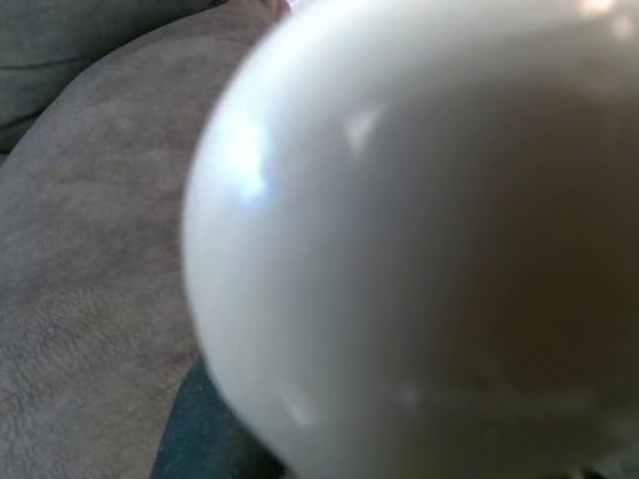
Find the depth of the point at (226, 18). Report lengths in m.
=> Roughly 0.547 m
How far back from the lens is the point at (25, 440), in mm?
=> Roughly 210 mm
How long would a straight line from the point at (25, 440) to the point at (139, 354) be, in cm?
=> Roughly 5.6 cm
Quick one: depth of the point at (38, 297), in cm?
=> Roughly 27.1 cm
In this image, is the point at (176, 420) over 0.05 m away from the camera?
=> Yes
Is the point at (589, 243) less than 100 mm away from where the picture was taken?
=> Yes
